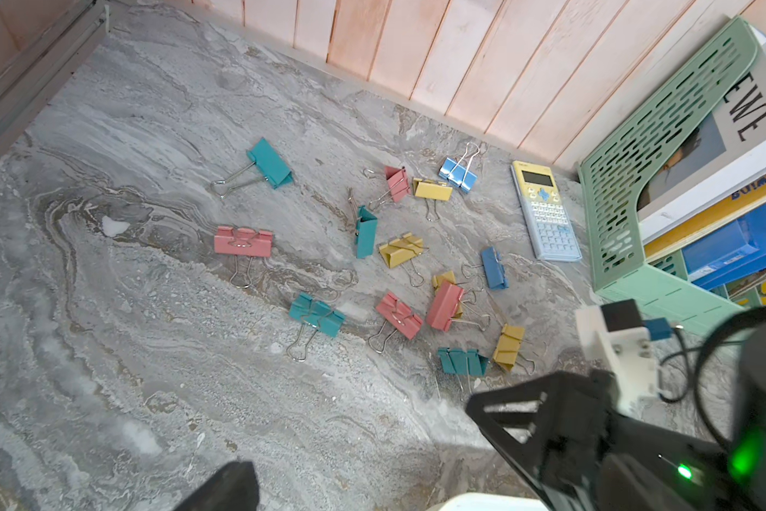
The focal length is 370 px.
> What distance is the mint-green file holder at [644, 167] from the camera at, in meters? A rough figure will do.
0.53 meters
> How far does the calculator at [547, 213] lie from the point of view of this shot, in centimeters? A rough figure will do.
55 centimeters
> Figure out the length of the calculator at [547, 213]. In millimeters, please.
161 millimeters
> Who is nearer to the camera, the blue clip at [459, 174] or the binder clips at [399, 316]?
The binder clips
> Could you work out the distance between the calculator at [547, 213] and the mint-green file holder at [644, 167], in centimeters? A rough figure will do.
15 centimeters
